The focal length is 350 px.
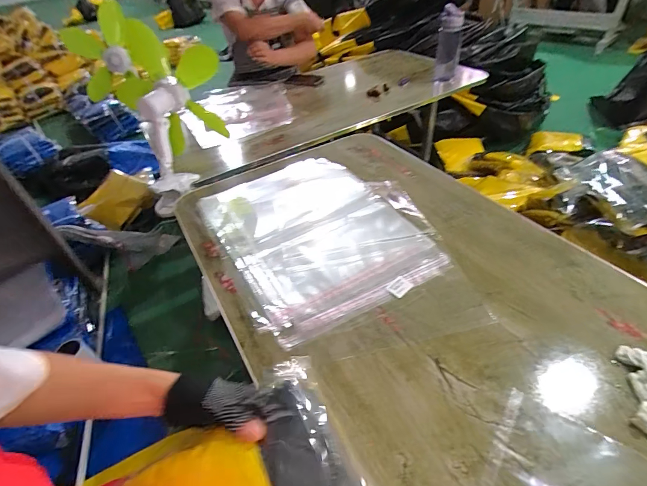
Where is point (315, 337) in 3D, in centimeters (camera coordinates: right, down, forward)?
(-1.2, 14.5, 53.1)

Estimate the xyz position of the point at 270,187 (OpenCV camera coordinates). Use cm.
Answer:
(-13.1, -13.7, 86.5)

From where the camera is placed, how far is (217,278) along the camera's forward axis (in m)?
0.65

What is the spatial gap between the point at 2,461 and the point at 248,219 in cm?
54.8

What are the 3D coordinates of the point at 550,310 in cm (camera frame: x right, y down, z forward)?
(35.3, 10.4, 53.9)

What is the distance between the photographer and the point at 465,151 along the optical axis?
176.1 centimetres

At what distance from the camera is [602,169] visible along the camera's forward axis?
2.459 ft

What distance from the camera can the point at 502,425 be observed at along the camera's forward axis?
1.375ft

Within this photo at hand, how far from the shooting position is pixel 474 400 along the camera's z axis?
0.44 metres

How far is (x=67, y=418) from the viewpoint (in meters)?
0.37

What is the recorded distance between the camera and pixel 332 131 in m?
1.06

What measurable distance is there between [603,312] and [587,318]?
31 millimetres

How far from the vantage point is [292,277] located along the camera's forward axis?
62.9cm

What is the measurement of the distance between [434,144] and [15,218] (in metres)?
1.69

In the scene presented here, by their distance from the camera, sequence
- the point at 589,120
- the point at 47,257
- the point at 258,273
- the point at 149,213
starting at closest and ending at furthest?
the point at 258,273 < the point at 47,257 < the point at 149,213 < the point at 589,120

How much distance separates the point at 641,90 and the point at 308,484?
2.48m

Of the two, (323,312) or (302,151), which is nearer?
(323,312)

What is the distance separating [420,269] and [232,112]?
987 mm

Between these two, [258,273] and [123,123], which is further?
[123,123]

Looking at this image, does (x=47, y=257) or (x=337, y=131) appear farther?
(x=47, y=257)

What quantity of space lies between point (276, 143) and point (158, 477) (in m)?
0.88

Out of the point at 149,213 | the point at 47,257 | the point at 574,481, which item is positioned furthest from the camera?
the point at 149,213

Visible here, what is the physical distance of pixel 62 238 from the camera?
1.23 metres
